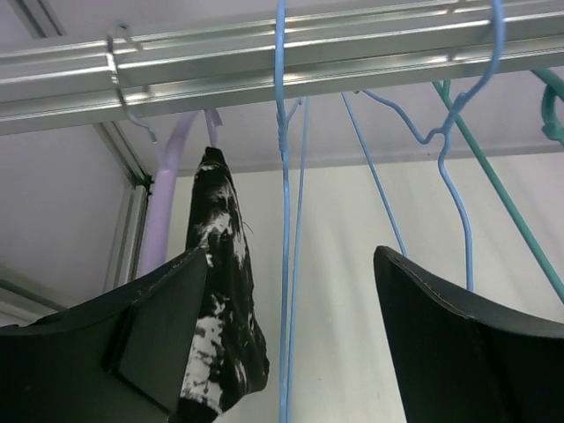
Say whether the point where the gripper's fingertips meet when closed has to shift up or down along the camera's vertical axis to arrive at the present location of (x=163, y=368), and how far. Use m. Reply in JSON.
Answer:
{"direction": "down", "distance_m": 0.028}

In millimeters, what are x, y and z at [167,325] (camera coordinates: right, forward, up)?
(-36, 105, -35)

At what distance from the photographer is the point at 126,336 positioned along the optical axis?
79mm

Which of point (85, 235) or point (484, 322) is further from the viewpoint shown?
point (85, 235)

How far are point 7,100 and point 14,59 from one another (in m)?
0.02

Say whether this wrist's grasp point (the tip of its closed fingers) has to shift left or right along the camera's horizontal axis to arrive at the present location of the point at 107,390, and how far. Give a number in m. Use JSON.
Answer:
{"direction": "left", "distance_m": 0.039}

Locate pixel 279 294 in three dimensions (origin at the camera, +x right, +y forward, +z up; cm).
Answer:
(-1.1, 58.3, -14.0)

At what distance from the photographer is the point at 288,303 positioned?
0.57 meters

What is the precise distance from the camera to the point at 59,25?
1.505 feet

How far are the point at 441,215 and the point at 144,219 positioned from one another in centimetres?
58.2

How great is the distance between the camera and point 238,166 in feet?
2.40

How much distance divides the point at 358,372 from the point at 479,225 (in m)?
0.36

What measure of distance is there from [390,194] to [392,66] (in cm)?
54.8

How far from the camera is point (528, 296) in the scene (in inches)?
22.29

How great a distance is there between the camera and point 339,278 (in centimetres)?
59.5

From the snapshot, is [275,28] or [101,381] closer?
[101,381]

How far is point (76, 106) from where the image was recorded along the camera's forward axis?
160 millimetres

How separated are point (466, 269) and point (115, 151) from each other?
2.206ft

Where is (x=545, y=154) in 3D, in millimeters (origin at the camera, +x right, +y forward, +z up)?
(558, 732, 123)

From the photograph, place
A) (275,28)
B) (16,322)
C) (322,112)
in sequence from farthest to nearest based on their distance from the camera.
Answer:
(322,112) → (16,322) → (275,28)

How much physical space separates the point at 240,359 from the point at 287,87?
230mm

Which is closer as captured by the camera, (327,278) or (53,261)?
(53,261)

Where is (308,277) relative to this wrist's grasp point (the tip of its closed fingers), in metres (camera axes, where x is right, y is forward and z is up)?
(0.038, 0.449, -0.094)

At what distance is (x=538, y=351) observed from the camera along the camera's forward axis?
0.165 feet

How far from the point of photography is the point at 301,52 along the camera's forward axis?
152mm

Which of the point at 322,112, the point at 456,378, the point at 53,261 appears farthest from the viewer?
the point at 322,112

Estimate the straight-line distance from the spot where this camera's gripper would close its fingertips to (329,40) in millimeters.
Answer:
96
